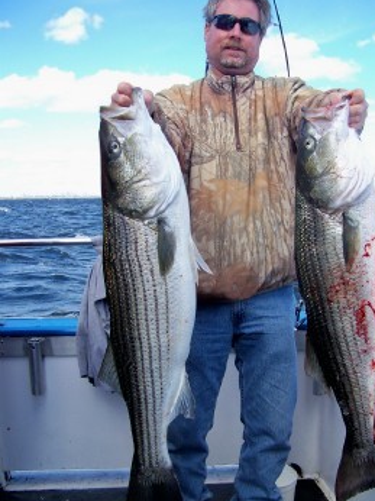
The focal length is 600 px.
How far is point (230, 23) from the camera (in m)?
1.68
